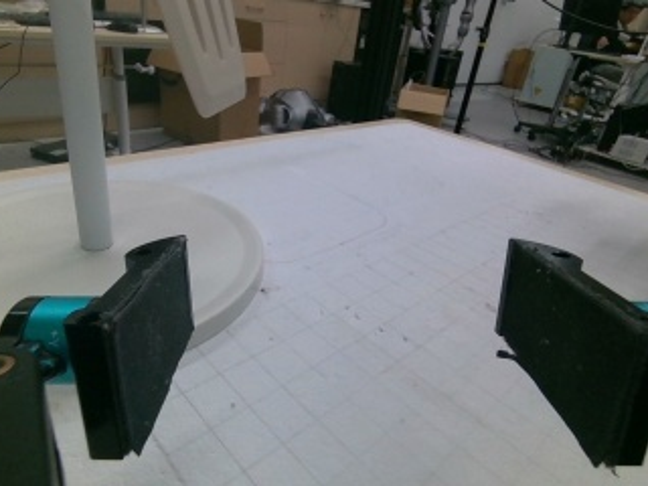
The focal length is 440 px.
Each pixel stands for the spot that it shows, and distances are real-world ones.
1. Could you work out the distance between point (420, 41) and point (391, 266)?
370.8 centimeters
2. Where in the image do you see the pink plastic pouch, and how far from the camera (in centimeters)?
No pink plastic pouch in view, so I can't say.
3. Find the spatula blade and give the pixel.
(209, 51)
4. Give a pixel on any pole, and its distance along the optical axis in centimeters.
(82, 130), 23.1 centimeters
